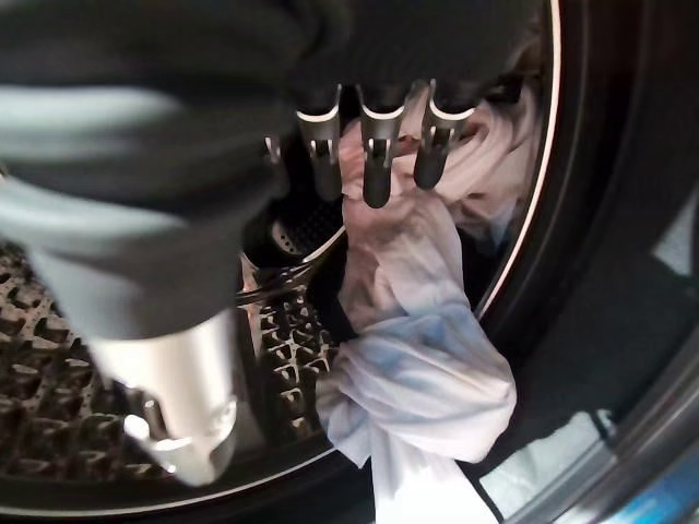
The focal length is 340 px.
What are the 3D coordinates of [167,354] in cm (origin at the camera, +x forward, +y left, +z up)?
(6.7, 3.2, -1.5)

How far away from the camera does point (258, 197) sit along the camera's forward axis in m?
0.062

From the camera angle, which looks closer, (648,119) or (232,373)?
(232,373)

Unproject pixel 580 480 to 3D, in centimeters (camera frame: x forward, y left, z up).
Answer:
(15.2, -10.9, -8.9)

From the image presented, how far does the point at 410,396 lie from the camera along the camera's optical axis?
18.6 cm

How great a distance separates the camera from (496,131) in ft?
0.748

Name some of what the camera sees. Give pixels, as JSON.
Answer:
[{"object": "white garment", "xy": [422, 371]}]

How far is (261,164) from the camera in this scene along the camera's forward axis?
0.060m

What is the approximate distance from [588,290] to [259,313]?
0.379 metres

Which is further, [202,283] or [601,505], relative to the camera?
[601,505]

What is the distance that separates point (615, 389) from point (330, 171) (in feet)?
0.504

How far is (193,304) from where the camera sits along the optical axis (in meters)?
0.064

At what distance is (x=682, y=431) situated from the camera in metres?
0.137

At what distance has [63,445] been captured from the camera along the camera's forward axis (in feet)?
0.844

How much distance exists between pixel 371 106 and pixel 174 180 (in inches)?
3.86

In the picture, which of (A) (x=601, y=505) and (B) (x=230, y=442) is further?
(A) (x=601, y=505)

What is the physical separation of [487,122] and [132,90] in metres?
0.239

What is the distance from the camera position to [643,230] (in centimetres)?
14.0
